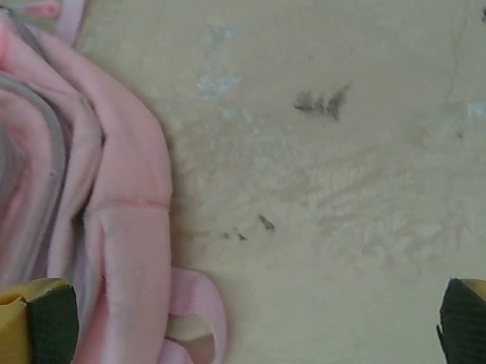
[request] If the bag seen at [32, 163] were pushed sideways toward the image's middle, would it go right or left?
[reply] right
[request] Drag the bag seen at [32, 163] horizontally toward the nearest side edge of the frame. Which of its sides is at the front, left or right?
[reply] left
